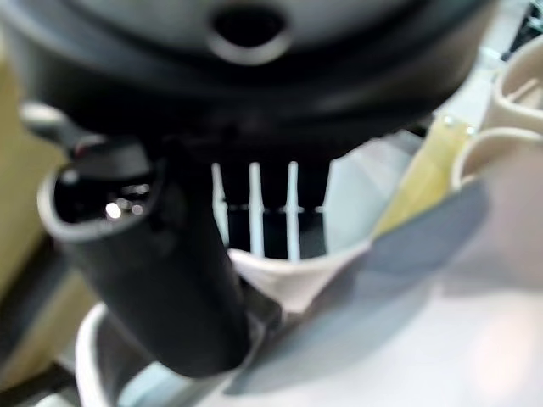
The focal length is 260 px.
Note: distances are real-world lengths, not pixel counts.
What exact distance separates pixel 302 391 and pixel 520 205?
10.5cm

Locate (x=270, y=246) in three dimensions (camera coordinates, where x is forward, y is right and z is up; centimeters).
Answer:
(11.3, -0.1, -1.6)

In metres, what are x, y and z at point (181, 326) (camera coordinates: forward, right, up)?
(0.071, -0.025, -0.032)

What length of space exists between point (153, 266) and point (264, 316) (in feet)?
0.188

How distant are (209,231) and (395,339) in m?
0.073

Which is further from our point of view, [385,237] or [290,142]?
[385,237]

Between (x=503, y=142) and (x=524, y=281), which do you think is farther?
(x=503, y=142)

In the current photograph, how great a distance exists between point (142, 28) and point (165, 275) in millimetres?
48

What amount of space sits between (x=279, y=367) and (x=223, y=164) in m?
0.079

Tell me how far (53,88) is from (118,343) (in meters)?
0.082

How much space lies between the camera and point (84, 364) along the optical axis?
0.266 ft

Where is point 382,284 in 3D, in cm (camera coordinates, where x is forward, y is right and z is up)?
(10.4, 4.5, -3.0)

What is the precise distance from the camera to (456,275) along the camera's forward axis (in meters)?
0.100

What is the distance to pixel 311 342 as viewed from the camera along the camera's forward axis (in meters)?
0.093

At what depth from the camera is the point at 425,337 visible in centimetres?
9.0

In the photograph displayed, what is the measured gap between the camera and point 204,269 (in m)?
0.067

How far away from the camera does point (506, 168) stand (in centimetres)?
10.4

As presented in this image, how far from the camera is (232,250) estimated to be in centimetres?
11.3

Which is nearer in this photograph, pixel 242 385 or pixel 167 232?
pixel 167 232

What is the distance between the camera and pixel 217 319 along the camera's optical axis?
77mm

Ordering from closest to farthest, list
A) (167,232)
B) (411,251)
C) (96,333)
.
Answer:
(167,232)
(96,333)
(411,251)

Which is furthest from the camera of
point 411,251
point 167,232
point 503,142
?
point 503,142

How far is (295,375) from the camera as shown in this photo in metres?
0.087
